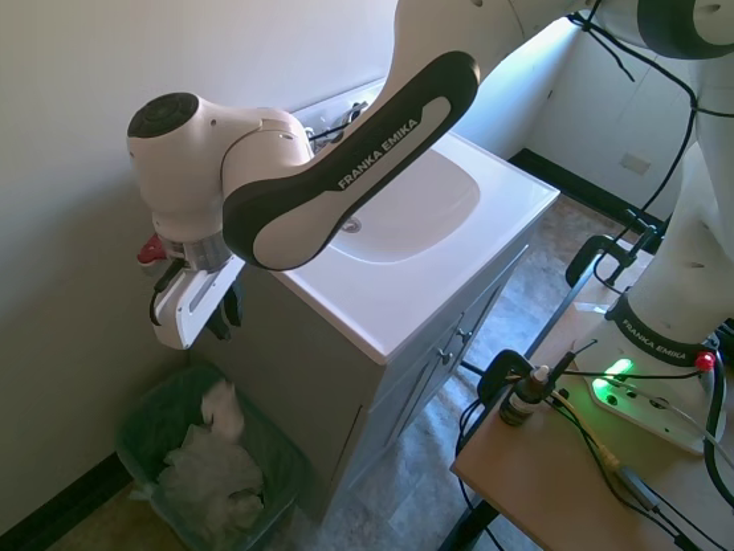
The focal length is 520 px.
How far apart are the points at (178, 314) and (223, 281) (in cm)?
9.0
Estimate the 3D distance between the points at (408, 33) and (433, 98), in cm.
6.1
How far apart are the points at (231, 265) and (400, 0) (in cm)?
35.5
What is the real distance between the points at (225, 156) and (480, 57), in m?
0.25
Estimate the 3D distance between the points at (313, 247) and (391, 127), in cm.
12.3
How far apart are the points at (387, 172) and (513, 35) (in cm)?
15.5
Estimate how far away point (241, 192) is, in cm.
45.0
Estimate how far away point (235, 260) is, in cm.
64.7
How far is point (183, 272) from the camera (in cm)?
56.9
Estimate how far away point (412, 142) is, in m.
0.43
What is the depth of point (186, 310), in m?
0.57
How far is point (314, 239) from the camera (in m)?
0.45
